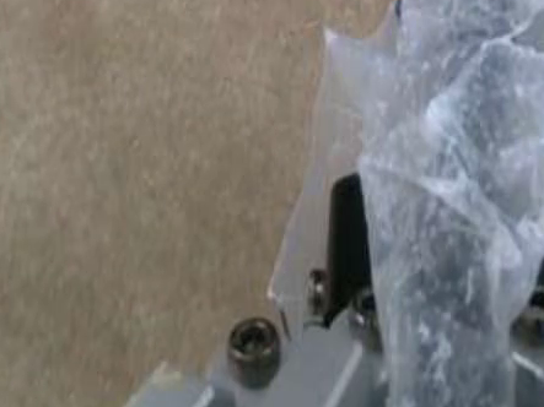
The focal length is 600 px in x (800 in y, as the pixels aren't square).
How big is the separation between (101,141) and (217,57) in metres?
0.092

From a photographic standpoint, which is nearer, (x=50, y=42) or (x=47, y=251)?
(x=47, y=251)

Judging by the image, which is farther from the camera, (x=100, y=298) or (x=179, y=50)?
(x=179, y=50)

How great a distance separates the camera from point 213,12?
1.509 feet

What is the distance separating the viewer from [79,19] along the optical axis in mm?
455

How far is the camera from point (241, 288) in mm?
397

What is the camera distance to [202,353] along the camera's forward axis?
383 millimetres

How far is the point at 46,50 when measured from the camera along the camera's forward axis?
447mm

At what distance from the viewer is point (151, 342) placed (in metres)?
0.386

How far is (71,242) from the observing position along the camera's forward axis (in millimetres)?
404

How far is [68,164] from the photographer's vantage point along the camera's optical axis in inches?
16.55

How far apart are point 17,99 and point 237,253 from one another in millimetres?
170

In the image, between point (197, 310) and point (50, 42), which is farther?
point (50, 42)

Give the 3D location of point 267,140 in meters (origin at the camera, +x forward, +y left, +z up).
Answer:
(0.429, 0.001, 0.033)

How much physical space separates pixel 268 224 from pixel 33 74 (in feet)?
0.596

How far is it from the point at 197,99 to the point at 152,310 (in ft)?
0.383

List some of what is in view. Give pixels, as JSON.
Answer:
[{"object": "bag", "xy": [473, 128]}]

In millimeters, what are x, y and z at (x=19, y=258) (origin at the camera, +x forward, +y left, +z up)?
(401, 154, -25)
